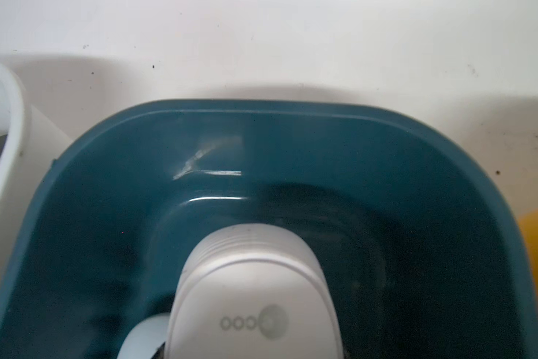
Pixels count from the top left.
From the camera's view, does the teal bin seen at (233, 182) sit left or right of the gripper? left
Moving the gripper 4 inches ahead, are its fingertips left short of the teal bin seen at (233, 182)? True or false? false
